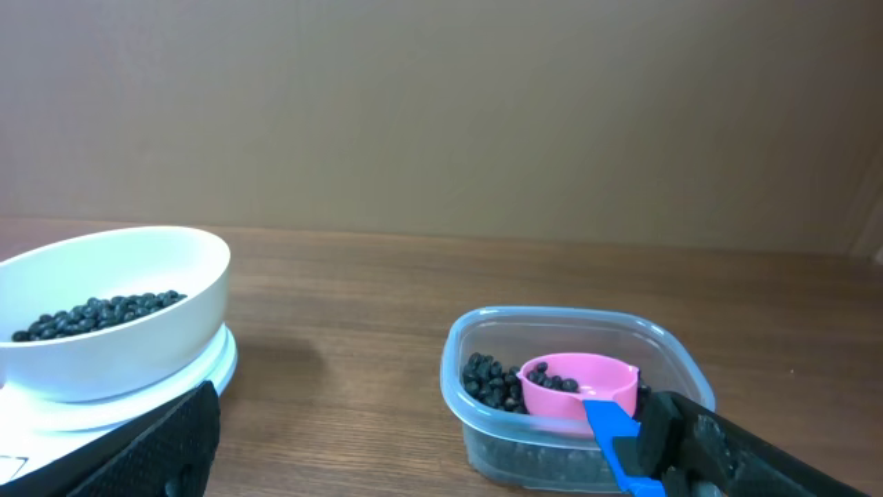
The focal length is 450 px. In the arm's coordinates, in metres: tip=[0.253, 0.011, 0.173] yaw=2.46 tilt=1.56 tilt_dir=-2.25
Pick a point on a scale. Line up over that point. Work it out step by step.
Scale: pixel (47, 427)
Spot straight below the gripper: below the image
Error right in the image ≈ -0.243 m
Error up in the image ≈ 0.130 m
Image right, in the arm's axes = (cos(yaw), sin(yaw)) = (cos(2.46), sin(2.46)) = (-0.777, 0.630)
Image up, in the arm's axes = (-sin(yaw), cos(yaw)) = (-0.630, -0.777)
Move = error right * image right + error up * image up = -0.243 * (-0.777, 0.630) + 0.130 * (-0.630, -0.777) = (0.107, -0.254) m
Goal = tip + move = (0.253, 0.011) + (0.107, -0.254) = (0.360, -0.243) m
Length of the move = sqrt(0.107^2 + (-0.254)^2) = 0.276 m
Lined up already (within 0.02 m)? 0.276 >= 0.02, so no
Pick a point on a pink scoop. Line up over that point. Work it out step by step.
Pink scoop: pixel (604, 377)
Spot straight below the gripper: below the image
Error right in the image ≈ 0.119 m
Error up in the image ≈ 0.174 m
Image right, in the arm's axes = (cos(yaw), sin(yaw)) = (cos(2.46), sin(2.46)) = (-0.777, 0.630)
Image up, in the arm's axes = (-sin(yaw), cos(yaw)) = (-0.630, -0.777)
Move = error right * image right + error up * image up = 0.119 * (-0.777, 0.630) + 0.174 * (-0.630, -0.777) = (-0.202, -0.060) m
Goal = tip + move = (0.253, 0.011) + (-0.202, -0.060) = (0.051, -0.049) m
Length of the move = sqrt((-0.202)^2 + (-0.060)^2) = 0.211 m
Lined up already (within 0.02 m)? 0.211 >= 0.02, so no
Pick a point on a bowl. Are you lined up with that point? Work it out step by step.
Bowl: pixel (90, 366)
Spot straight below the gripper: below the image
Error right in the image ≈ -0.203 m
Error up in the image ≈ 0.133 m
Image right, in the arm's axes = (cos(yaw), sin(yaw)) = (cos(2.46), sin(2.46)) = (-0.777, 0.630)
Image up, in the arm's axes = (-sin(yaw), cos(yaw)) = (-0.630, -0.777)
Move = error right * image right + error up * image up = -0.203 * (-0.777, 0.630) + 0.133 * (-0.630, -0.777) = (0.074, -0.231) m
Goal = tip + move = (0.253, 0.011) + (0.074, -0.231) = (0.327, -0.220) m
Length of the move = sqrt(0.074^2 + (-0.231)^2) = 0.243 m
Lined up (within 0.02 m)? 0.243 >= 0.02, so no
